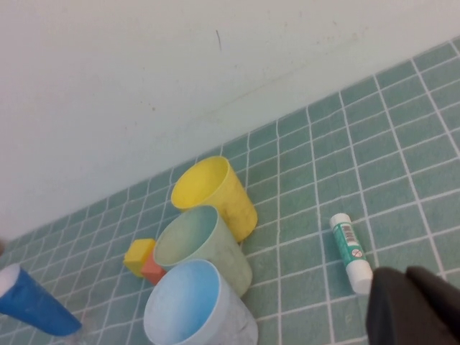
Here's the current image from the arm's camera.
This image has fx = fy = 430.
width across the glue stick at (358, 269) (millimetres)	20
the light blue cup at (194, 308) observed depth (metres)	0.399
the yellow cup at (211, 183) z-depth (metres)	0.517
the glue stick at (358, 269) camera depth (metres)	0.373
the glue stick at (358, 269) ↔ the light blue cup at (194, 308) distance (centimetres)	15.0
